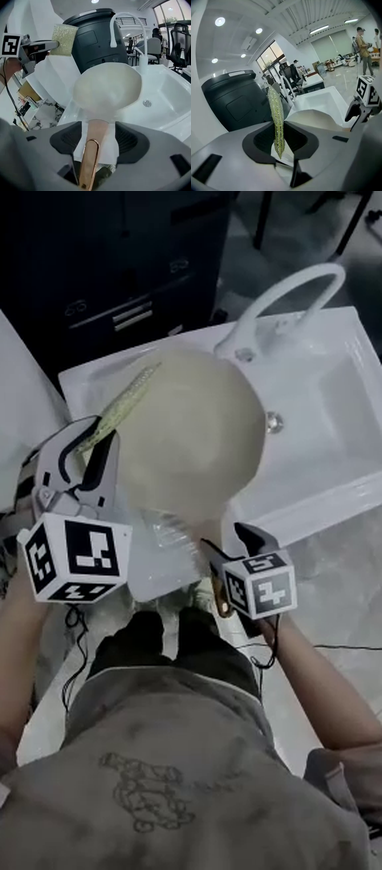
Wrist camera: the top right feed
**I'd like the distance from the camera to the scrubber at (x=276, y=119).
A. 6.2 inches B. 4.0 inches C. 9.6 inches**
B

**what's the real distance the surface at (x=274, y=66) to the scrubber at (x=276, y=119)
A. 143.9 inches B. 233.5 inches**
B

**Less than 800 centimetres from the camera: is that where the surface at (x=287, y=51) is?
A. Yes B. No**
A

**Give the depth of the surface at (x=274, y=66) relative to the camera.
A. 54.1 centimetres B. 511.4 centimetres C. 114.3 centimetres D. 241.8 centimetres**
B

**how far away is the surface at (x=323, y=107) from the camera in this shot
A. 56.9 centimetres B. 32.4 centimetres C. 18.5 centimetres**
A

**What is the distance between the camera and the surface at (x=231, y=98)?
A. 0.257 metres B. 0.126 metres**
A

